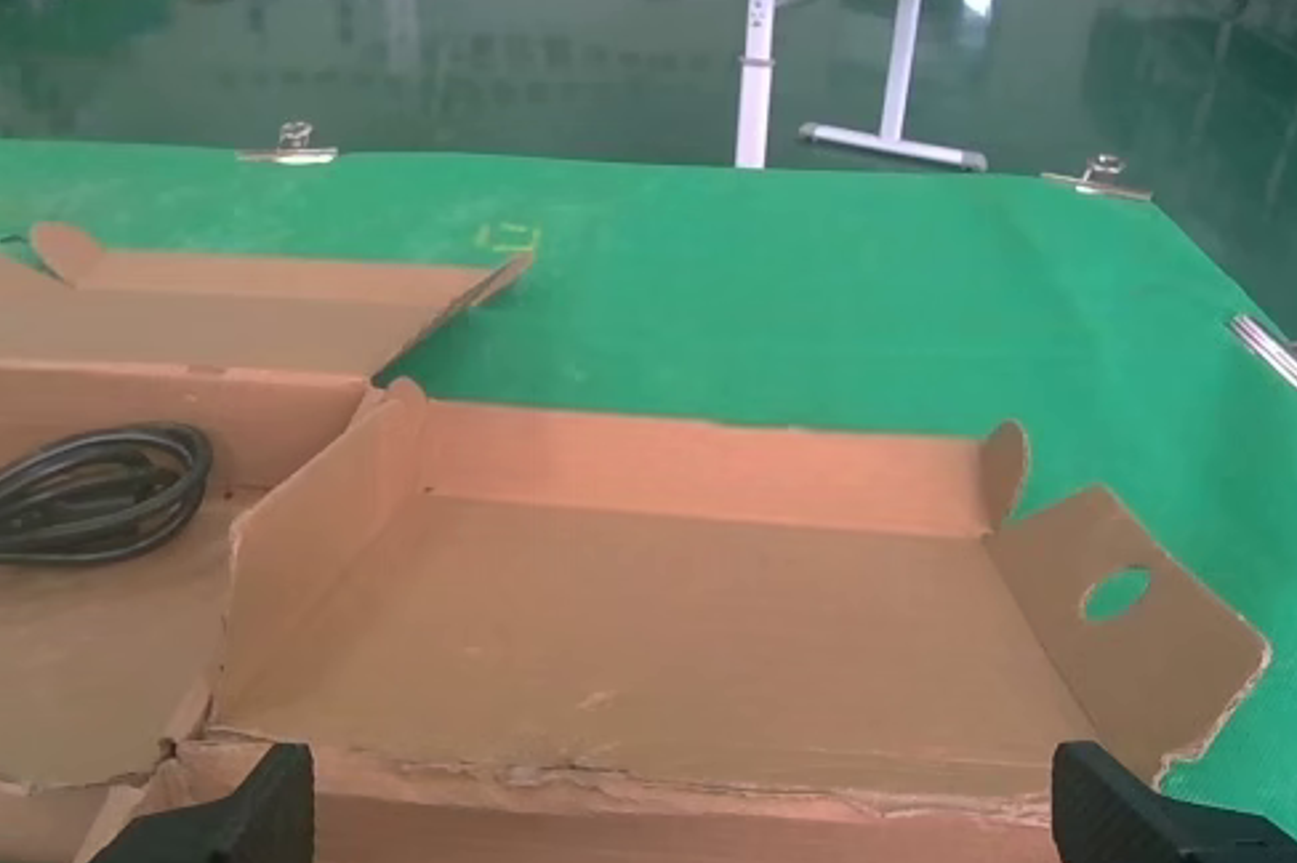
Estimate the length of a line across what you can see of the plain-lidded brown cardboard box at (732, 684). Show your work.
Actual size ≈ 25.0 cm
Endpoints: (224, 649), (1220, 719)
Apparent size = √((1220 − 224)² + (719 − 649)²) = 998 px
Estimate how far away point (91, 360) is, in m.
0.408
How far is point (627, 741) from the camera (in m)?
0.274
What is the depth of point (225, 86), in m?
2.895
